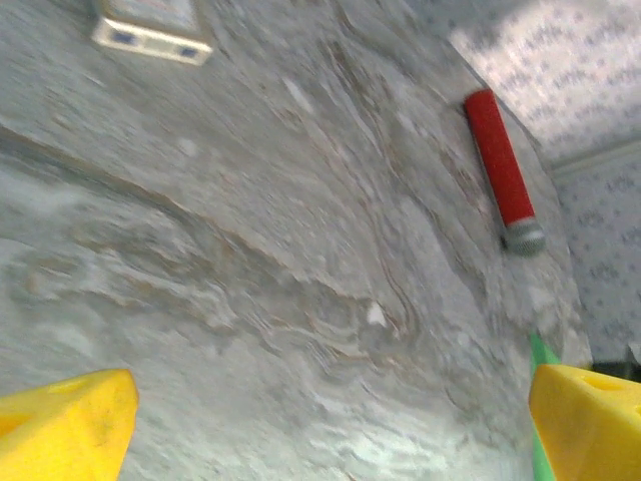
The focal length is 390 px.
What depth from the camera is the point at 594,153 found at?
2.694 feet

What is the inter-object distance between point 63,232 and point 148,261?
0.038 meters

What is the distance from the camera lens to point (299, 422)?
0.757 ft

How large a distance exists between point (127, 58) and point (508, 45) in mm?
564

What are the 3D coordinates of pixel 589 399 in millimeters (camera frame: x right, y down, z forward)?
(50, 30, 73)

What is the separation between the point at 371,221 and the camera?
1.077 ft

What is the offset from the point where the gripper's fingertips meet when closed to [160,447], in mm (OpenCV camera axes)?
(-76, 58, 83)

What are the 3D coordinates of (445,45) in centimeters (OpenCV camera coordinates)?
(17.1, -28.0, 55.8)

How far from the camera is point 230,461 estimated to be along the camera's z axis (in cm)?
19.6

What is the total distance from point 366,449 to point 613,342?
0.695 metres

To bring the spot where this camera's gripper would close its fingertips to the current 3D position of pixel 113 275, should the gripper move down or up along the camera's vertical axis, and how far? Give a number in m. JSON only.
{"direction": "up", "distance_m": 0.019}

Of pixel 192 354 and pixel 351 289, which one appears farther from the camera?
pixel 351 289

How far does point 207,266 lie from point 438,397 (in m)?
0.232

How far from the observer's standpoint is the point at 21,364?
15.0cm

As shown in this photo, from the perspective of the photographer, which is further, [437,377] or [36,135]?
[437,377]

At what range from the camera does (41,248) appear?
0.163 metres

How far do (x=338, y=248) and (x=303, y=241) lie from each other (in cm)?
3.3

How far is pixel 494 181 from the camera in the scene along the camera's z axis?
0.517 metres

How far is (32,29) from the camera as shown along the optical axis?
18.3 cm

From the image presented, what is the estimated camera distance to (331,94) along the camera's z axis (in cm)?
33.4

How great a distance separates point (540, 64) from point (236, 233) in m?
0.614

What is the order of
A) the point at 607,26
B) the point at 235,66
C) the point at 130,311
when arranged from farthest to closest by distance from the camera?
the point at 607,26, the point at 235,66, the point at 130,311

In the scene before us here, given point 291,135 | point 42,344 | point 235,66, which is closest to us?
point 42,344

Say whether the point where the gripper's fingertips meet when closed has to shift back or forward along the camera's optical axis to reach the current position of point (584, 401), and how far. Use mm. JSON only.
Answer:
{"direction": "back", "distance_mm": 19}

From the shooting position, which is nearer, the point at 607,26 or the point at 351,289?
the point at 351,289

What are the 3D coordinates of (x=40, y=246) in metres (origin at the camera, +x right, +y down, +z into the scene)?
(-0.120, 0.002, 0.163)

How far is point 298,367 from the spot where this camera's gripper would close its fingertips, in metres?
0.154
